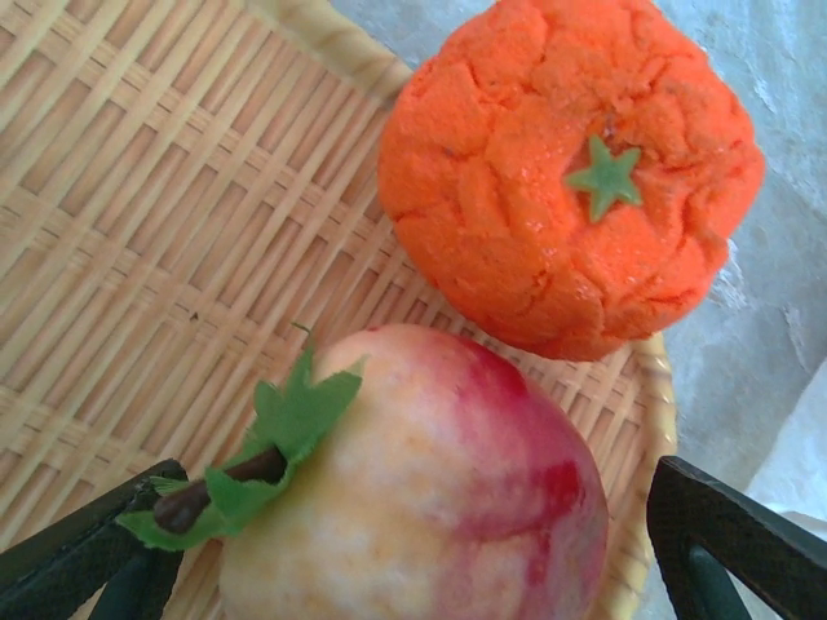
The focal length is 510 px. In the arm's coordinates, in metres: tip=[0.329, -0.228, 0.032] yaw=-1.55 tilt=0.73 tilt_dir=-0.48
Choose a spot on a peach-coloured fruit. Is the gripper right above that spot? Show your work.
Peach-coloured fruit: at (427, 504)
Where the gripper would land: (419, 486)
Gap right in the picture ~ -0.011 m
Gap up in the picture ~ 0.003 m
Picture right, in the arm's axes = (cos(yaw), sin(yaw)) = (cos(-1.55), sin(-1.55)) = (0.021, -1.000)
Picture up, in the arm's axes = (-sin(yaw), cos(yaw)) = (1.000, 0.021)
Move = gap right * picture right + gap up * picture up = -0.011 * (0.021, -1.000) + 0.003 * (1.000, 0.021) = (0.003, 0.011) m
Target = tip + move = (0.329, -0.228) + (0.003, 0.011) = (0.332, -0.217) m
Length of the move = sqrt(0.003**2 + 0.011**2) = 0.011 m
Lined up (within 0.02 m)? 0.011 < 0.02, so yes
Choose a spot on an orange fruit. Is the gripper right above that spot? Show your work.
Orange fruit: at (569, 168)
Where the gripper would land: (419, 486)
Gap right in the picture ~ 0.004 m
Gap up in the picture ~ 0.047 m
Picture right, in the arm's axes = (cos(yaw), sin(yaw)) = (cos(-1.55), sin(-1.55)) = (0.021, -1.000)
Picture up, in the arm's axes = (-sin(yaw), cos(yaw)) = (1.000, 0.021)
Move = gap right * picture right + gap up * picture up = 0.004 * (0.021, -1.000) + 0.047 * (1.000, 0.021) = (0.047, -0.003) m
Target = tip + move = (0.329, -0.228) + (0.047, -0.003) = (0.376, -0.231) m
Length of the move = sqrt(0.047**2 + (-0.003)**2) = 0.047 m
Lined up (within 0.02 m)? 0.047 >= 0.02, so no
